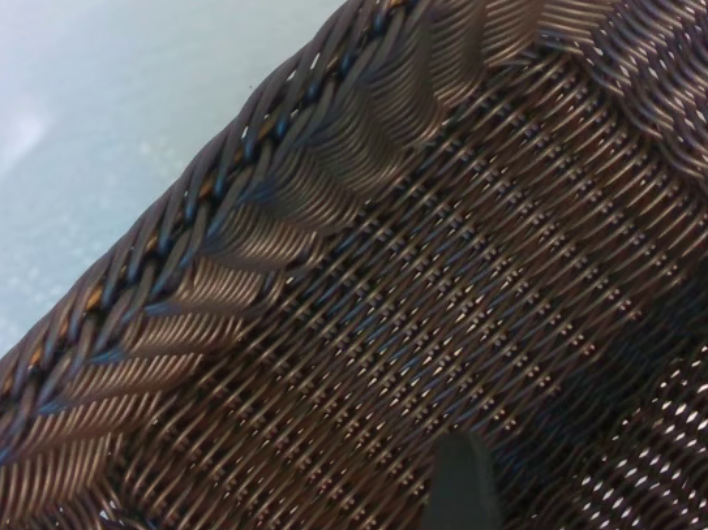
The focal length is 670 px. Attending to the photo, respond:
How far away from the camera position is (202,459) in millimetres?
266

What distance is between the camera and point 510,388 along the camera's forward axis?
26.8cm

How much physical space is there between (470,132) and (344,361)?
0.100m

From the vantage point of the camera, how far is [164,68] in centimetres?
25.0

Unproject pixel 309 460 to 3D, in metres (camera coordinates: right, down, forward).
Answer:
(-0.017, 0.077, 0.268)

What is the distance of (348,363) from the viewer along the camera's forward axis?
0.263 metres

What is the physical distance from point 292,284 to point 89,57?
11.1cm

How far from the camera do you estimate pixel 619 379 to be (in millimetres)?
269

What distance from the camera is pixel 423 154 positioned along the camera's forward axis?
10.00 inches

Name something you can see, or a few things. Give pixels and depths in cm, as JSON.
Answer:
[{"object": "basket", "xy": [334, 270], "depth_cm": 25.8}]

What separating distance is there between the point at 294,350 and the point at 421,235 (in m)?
0.067

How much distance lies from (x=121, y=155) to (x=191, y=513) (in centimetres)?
14.1

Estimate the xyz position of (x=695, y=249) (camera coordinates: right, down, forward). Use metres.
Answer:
(0.134, -0.006, 0.263)

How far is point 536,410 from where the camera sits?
269 millimetres

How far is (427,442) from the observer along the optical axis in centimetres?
26.8
